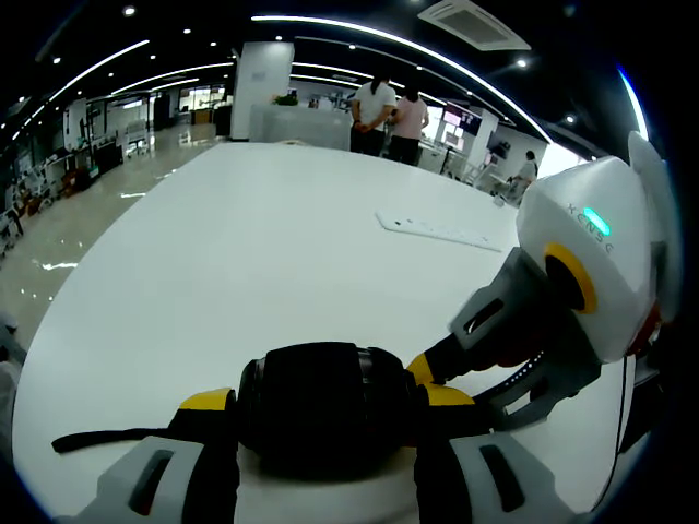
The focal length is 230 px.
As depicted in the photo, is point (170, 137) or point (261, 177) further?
point (170, 137)

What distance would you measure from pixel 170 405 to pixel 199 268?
0.140 metres

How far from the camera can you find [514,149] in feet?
12.340

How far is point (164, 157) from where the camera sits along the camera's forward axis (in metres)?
2.798

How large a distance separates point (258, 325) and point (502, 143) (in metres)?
5.488

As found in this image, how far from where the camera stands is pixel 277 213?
31.4 centimetres

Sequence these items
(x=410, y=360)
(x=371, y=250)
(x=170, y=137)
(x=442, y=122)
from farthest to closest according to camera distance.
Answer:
1. (x=170, y=137)
2. (x=442, y=122)
3. (x=371, y=250)
4. (x=410, y=360)

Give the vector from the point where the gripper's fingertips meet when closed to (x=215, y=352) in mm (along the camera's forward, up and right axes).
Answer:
(34, 2, -93)

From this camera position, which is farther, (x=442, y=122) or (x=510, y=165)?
(x=510, y=165)

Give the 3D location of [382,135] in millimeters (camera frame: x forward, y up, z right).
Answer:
(2423, 1721, 569)

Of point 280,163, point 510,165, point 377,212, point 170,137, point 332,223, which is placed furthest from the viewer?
point 510,165

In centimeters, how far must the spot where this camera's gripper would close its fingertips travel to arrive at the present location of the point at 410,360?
8.5

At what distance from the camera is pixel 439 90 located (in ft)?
14.334

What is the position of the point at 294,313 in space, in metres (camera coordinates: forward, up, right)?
(0.193, -0.032, -0.036)

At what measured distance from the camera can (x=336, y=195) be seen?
1.327 ft

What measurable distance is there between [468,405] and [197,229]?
314 mm

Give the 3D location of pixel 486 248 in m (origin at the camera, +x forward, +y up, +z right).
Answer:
(0.391, 0.056, 0.300)

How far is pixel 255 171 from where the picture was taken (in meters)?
0.438

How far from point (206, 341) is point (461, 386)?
21.3 centimetres

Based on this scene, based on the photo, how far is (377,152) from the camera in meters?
2.549

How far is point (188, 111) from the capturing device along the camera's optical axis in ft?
12.442

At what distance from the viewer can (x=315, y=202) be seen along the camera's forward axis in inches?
14.30

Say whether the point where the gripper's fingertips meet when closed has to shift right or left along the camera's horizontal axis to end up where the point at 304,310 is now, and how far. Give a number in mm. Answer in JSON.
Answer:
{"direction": "left", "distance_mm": 31}

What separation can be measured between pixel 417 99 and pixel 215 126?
465.2 centimetres

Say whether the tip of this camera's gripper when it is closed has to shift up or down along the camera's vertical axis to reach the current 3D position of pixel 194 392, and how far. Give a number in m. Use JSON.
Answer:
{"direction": "down", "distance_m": 0.021}

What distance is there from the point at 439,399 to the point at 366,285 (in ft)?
0.535

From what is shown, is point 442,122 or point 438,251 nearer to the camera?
point 438,251
